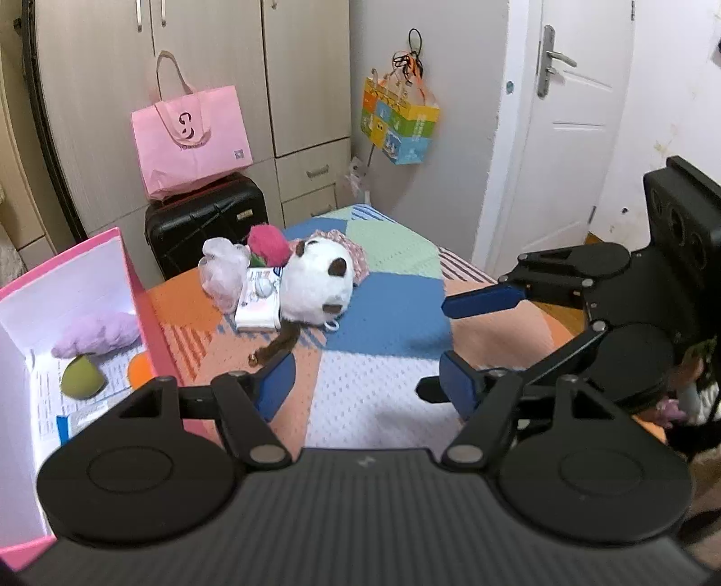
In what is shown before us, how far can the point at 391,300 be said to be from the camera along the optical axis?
356 mm

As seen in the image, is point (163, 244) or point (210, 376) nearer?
point (210, 376)

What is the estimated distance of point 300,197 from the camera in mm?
1256

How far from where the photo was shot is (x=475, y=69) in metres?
0.707

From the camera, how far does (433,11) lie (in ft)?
2.339

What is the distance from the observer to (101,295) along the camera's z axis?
0.290 metres

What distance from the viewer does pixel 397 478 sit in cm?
5.4

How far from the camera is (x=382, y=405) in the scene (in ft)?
0.860

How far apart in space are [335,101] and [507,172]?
67.6 centimetres

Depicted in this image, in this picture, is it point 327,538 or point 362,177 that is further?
point 362,177

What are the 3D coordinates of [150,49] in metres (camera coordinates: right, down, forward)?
(-0.579, -0.620, 0.614)

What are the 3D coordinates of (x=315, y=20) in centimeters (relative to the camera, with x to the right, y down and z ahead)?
(-16.1, -86.5, 87.6)

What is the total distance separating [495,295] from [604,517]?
181 mm

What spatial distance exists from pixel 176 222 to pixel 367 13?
36.79 inches

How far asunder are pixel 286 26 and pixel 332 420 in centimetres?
110.7

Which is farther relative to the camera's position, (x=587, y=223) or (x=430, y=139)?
(x=587, y=223)

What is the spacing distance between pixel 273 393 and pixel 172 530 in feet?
0.256

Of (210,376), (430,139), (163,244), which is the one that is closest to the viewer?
(210,376)

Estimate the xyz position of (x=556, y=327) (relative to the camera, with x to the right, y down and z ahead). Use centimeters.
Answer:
(21.6, 5.5, 32.9)

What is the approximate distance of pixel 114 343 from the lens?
0.256 metres

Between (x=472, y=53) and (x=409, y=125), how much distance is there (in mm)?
271

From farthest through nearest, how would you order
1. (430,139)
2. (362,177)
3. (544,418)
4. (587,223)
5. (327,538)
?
(587,223), (362,177), (430,139), (544,418), (327,538)

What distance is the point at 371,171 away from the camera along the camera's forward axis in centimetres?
127.3
